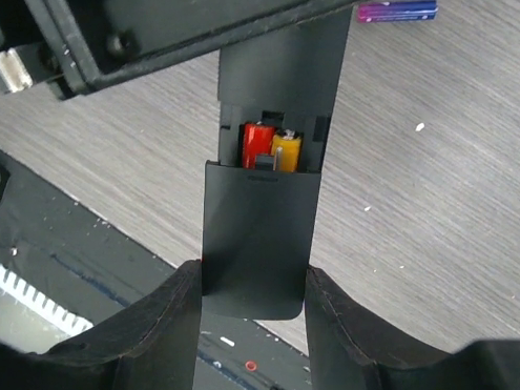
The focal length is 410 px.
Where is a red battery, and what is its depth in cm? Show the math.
Position in the image: (257, 136)
Edges: (253, 167), (261, 124)
Span in pixels = sqrt((261 - 253)^2 + (167 - 124)^2) = 44 px
Actual span: about 1.4 cm
Depth = focal length * actual span / span in pixels = 410 * 1.4 / 44 = 13.0 cm
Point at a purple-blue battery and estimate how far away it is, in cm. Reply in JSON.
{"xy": [404, 9], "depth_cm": 22.9}
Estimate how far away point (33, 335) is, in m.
0.393
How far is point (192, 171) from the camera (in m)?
0.301
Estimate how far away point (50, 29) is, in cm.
10.2
